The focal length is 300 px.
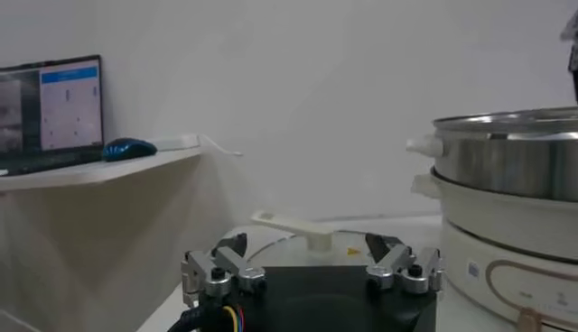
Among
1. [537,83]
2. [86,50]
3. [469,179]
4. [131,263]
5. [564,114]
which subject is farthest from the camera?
[131,263]

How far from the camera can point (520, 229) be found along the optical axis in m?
0.288

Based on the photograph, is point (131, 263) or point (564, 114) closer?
point (564, 114)

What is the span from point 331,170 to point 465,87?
335 millimetres

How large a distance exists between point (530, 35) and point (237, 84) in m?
0.617

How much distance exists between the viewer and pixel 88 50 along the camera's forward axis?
2.319ft

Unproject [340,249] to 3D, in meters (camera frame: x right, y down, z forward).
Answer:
(0.097, 0.147, 0.557)

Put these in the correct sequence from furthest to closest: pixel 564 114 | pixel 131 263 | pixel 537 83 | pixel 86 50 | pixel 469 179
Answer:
pixel 131 263, pixel 86 50, pixel 537 83, pixel 564 114, pixel 469 179

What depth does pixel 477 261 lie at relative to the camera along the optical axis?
330mm

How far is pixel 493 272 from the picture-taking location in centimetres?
31.3

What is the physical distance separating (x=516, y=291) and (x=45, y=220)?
3.386 feet

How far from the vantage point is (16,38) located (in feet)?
2.372

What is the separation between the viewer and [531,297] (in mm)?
288

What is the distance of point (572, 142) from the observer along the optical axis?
25.1 centimetres

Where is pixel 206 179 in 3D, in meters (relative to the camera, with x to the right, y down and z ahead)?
(-0.204, 0.022, 0.734)

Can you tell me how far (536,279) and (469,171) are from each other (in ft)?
0.387

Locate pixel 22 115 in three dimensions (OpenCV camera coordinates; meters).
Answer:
(-0.652, -0.136, 0.721)

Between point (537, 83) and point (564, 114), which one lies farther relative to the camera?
point (537, 83)

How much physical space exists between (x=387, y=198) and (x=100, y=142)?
0.683 meters

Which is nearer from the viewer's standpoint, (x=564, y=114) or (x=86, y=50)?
(x=564, y=114)

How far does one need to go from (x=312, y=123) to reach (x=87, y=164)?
44.9 centimetres

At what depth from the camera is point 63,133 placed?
2.311 feet

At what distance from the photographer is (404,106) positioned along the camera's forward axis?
65.0 centimetres
